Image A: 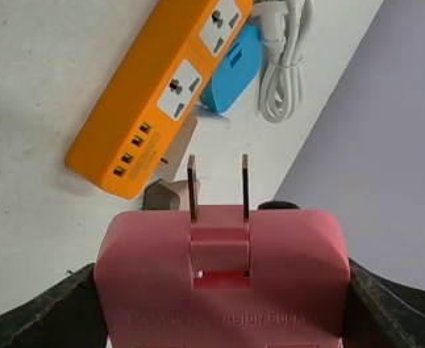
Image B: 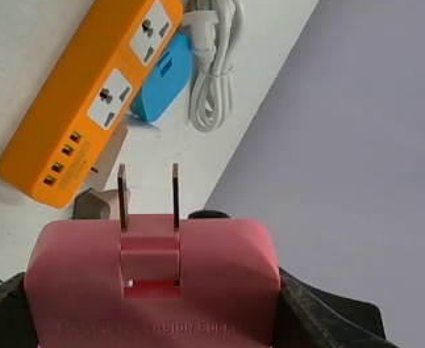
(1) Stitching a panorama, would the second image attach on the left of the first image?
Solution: no
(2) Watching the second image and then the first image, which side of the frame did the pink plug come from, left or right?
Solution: left
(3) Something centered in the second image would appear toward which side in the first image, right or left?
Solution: right
